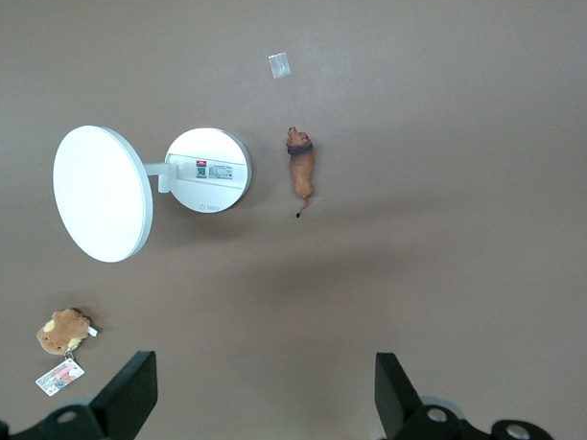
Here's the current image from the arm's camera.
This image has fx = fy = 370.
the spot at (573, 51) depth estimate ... 481mm
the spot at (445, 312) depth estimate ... 573mm
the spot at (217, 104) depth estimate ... 520mm
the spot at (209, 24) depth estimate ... 496mm
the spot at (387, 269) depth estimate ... 562mm
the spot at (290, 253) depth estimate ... 565mm
